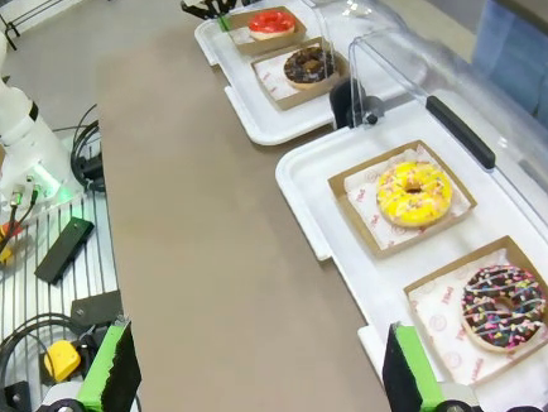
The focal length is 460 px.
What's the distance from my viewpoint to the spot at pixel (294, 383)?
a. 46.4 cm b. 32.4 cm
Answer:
a. 46.4 cm
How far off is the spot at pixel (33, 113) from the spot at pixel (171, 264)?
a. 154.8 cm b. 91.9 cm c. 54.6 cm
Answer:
c. 54.6 cm
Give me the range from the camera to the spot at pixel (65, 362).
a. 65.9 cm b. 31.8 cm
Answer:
a. 65.9 cm
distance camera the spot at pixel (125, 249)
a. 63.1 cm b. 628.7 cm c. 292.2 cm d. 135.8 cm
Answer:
a. 63.1 cm
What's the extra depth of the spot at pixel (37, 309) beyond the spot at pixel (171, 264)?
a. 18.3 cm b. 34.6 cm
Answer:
a. 18.3 cm
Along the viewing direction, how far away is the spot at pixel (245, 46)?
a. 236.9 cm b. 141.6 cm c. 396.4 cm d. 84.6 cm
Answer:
d. 84.6 cm
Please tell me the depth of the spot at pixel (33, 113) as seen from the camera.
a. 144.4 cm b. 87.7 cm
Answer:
b. 87.7 cm
